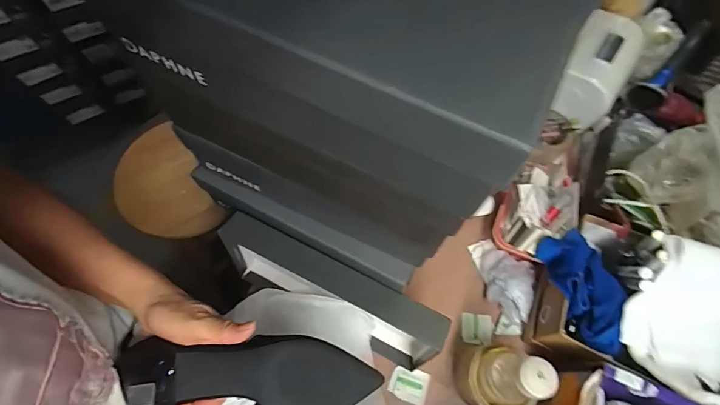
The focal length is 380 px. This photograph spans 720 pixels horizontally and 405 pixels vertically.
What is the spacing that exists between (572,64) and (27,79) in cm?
138.2

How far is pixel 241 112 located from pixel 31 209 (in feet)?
0.721

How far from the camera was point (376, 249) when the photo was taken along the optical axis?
0.439 metres

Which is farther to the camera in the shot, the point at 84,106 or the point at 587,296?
the point at 84,106

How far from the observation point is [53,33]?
1032 millimetres

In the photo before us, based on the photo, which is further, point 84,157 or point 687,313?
point 84,157

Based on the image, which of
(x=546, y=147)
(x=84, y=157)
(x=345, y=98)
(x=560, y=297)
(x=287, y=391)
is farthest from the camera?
(x=84, y=157)

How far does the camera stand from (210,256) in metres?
0.953

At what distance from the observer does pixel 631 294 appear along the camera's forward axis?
49.4cm

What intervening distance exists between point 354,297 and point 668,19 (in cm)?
81.7

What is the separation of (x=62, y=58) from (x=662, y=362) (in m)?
1.508

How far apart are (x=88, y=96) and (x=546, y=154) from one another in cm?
134.1

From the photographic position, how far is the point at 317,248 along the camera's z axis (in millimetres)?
474

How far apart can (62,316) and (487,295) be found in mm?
527

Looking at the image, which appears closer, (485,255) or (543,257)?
(543,257)

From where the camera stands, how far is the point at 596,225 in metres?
0.569

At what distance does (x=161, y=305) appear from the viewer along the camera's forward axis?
35.0 centimetres

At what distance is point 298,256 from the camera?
0.468 m

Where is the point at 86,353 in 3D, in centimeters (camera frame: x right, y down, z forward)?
(-21.0, 11.6, 29.3)

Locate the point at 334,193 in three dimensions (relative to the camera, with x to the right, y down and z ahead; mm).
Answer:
(-22, -8, 335)

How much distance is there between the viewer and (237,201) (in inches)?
19.03

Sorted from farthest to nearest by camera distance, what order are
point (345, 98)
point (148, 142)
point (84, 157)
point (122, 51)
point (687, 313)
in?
point (84, 157)
point (122, 51)
point (148, 142)
point (687, 313)
point (345, 98)

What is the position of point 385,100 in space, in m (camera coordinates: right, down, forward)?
(0.012, -0.050, 0.190)
